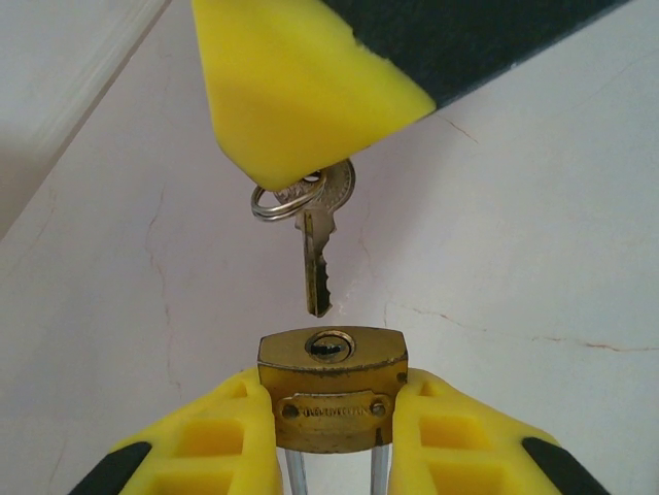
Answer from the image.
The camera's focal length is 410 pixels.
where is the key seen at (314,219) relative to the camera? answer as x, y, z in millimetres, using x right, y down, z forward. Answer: (-3, -5, 79)
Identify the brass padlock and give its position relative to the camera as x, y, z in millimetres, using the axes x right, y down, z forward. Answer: (1, 26, 80)
